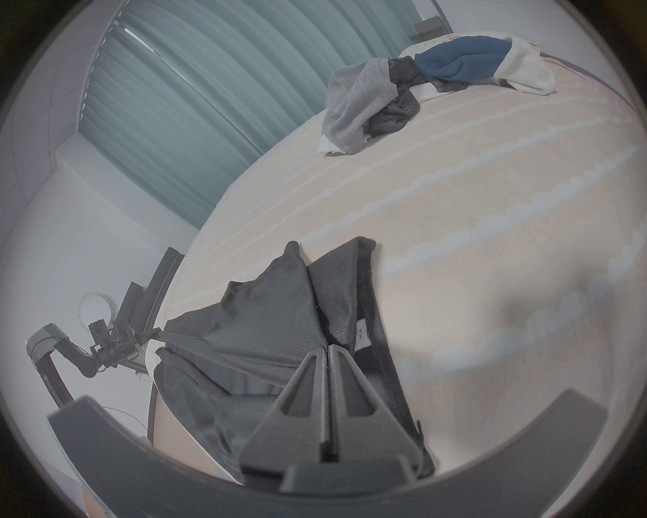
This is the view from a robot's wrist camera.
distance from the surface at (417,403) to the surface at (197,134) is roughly 81.6 inches
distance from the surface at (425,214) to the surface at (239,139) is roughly 68.0 inches
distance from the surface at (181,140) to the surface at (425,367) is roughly 86.8 inches
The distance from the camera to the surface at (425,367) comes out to 3.3 inches.
